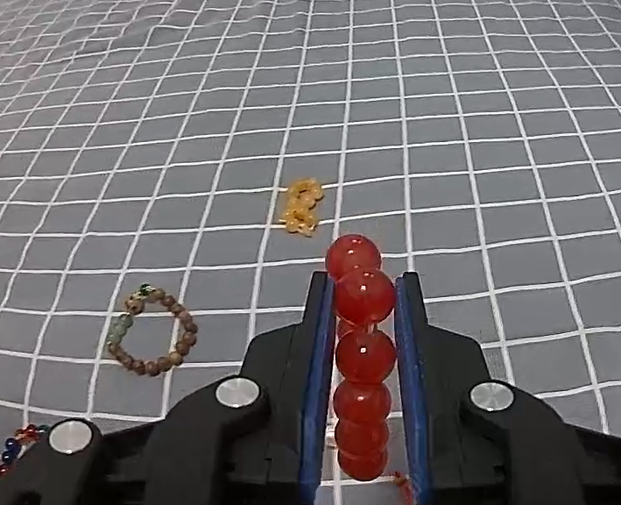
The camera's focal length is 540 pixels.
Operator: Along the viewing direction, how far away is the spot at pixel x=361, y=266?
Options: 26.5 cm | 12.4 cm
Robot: 12.4 cm
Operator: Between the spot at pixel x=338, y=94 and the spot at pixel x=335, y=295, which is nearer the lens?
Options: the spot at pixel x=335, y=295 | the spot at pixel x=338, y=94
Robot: the spot at pixel x=335, y=295
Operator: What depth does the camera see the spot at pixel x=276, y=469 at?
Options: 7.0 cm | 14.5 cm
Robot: 7.0 cm
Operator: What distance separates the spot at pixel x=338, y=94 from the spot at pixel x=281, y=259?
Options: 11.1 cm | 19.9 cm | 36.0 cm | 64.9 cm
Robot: 19.9 cm
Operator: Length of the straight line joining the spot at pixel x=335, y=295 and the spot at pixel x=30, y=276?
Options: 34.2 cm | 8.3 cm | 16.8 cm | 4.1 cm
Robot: 34.2 cm
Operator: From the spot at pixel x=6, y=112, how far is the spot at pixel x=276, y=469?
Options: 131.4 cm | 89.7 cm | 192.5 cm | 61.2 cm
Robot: 61.2 cm
